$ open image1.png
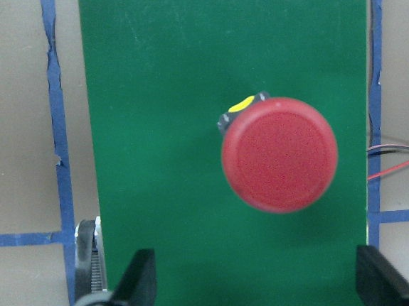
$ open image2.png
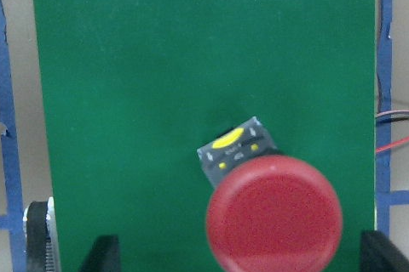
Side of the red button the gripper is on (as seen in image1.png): left
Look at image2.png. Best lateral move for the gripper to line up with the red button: right.
